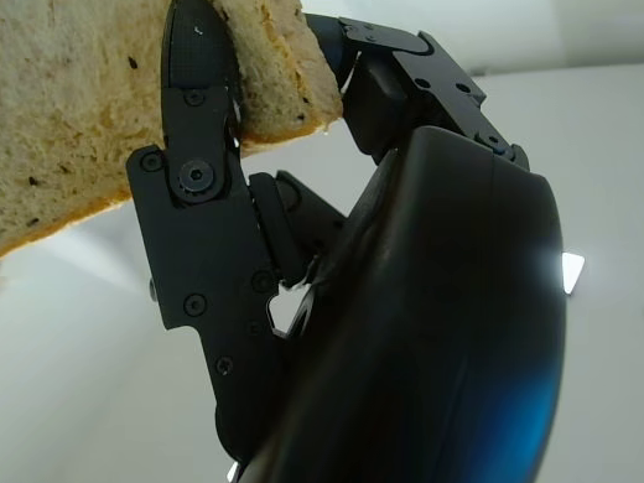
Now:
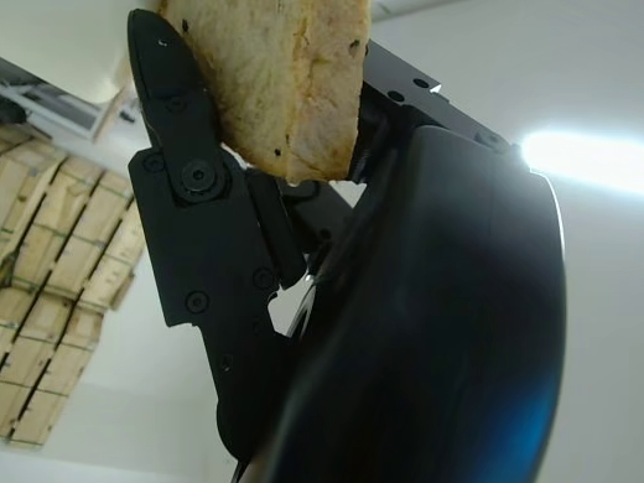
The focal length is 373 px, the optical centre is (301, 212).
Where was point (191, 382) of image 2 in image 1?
out of view
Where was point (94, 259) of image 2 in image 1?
out of view
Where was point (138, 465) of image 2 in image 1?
out of view
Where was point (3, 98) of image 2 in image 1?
out of view
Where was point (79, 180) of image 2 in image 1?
out of view
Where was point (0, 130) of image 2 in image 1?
out of view
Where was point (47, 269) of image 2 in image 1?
out of view
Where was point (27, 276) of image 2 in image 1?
out of view
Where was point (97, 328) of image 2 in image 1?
out of view
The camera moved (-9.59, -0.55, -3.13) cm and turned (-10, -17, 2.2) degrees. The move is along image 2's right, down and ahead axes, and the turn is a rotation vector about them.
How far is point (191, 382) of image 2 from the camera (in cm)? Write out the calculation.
Match in image 1: out of view, so can't triangulate
Depth by eye ≈ 378.1 cm
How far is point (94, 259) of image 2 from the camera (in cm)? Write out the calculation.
Match in image 1: out of view, so can't triangulate
Depth by eye ≈ 304.2 cm
